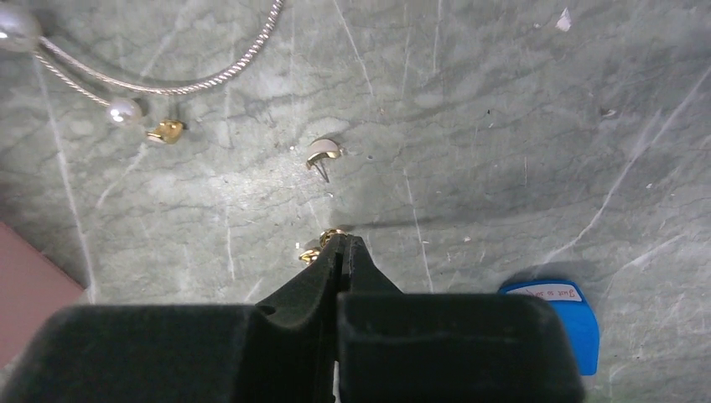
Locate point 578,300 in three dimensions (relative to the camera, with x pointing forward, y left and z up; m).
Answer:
(0.151, -0.090, -0.042)

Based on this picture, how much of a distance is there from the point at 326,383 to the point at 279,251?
0.108 metres

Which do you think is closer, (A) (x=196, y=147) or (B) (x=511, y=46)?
(B) (x=511, y=46)

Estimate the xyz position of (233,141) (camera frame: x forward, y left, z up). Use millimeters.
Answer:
(147, 52, 24)

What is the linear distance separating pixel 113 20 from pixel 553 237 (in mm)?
190

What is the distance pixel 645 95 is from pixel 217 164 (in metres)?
0.163

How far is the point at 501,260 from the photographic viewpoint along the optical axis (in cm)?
16.3

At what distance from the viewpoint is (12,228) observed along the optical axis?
0.180 metres

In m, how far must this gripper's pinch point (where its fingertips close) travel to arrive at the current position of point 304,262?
0.034

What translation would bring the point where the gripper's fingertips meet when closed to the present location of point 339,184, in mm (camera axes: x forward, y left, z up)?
(3, 3, 25)

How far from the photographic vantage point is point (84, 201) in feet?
0.551

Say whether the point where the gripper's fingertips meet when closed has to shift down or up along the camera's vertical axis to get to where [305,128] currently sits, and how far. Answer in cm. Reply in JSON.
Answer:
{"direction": "up", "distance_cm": 4.7}

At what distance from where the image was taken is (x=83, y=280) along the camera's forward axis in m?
0.193

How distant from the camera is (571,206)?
0.483 feet

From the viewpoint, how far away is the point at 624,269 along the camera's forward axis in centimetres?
15.9

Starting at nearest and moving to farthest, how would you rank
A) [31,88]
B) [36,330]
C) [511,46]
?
1. [511,46]
2. [31,88]
3. [36,330]

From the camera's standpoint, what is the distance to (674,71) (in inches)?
4.73

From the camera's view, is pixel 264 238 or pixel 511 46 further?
pixel 264 238

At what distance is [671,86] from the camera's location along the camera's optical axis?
4.82 inches

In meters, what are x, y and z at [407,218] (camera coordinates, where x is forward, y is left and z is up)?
(0.157, -0.019, -0.008)

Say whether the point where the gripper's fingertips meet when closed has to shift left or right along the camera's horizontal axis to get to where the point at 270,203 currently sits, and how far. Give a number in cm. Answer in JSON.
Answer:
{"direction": "left", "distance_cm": 3.4}

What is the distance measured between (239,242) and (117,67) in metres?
0.086

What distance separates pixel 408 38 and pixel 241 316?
11.4 centimetres

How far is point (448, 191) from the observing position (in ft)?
0.488

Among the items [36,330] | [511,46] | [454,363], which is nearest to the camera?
[454,363]

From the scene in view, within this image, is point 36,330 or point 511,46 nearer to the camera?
point 511,46

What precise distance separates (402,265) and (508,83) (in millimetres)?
89
